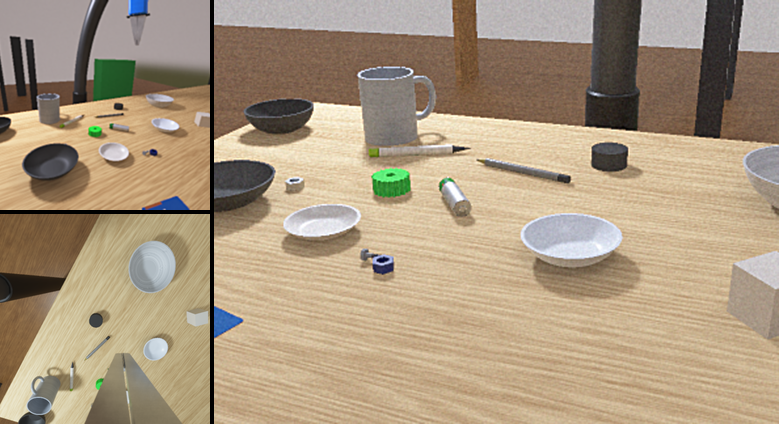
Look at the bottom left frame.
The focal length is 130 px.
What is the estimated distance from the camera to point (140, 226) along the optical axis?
0.370 metres

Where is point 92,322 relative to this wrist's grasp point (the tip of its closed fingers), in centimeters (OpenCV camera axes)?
(-6.3, -3.2, 27.7)

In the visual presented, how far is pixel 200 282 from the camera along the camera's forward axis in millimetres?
419

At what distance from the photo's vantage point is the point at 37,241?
1.029m

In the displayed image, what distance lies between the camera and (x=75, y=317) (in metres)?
0.448

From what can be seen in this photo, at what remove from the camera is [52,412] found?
0.571 metres

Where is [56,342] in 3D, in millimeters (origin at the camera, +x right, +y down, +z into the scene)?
(-175, 86, 474)

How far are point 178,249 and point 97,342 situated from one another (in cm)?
42.3

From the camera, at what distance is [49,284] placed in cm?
66.5

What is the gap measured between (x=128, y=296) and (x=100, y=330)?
6.22 inches

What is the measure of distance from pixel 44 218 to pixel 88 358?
1105 mm

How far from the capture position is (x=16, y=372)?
1.366m

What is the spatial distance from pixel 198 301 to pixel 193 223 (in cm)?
25.5

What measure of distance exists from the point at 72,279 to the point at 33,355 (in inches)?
12.47

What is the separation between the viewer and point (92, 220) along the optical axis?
3.243 ft

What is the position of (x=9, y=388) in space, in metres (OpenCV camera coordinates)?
(-0.373, 0.273, 0.526)

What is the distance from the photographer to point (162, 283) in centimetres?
39.1

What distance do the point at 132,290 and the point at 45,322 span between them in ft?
1.049

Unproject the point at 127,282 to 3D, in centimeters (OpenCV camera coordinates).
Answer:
(7.7, -12.4, 41.6)
